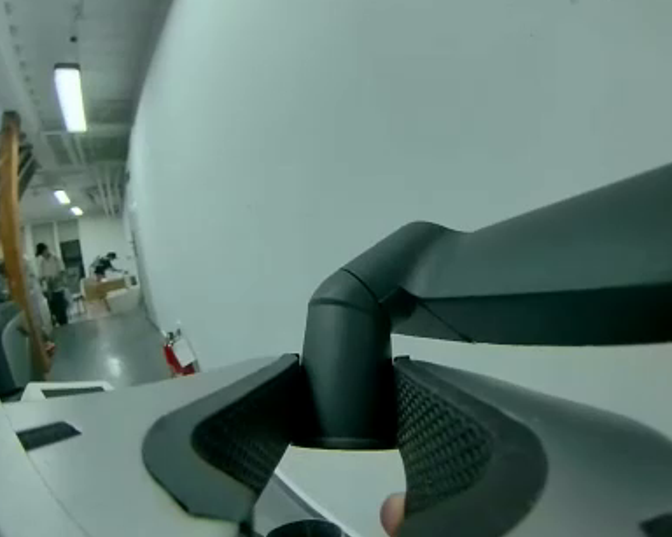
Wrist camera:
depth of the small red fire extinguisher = 122.6 cm
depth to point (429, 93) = 20.7 cm
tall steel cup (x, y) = tall steel cup not visible
